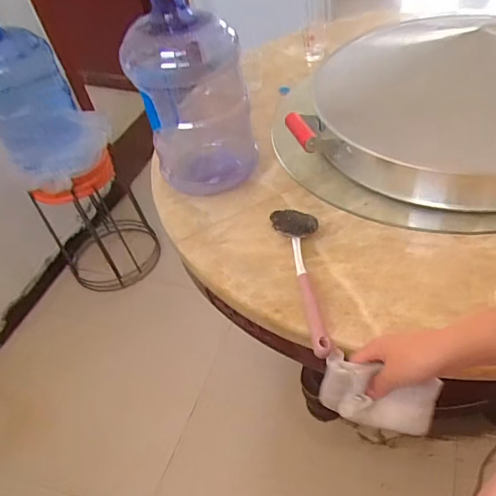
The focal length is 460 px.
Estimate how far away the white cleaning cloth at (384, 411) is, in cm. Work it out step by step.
Edge pixels: (322, 381), (434, 411)
Physical size ≈ 12.7 cm
Size in pixels = √((434 − 322)² + (411 − 381)²) = 116 px
Depth = focal length × physical size / size in pixels = 460 × 12.7 / 116 = 50.4 cm
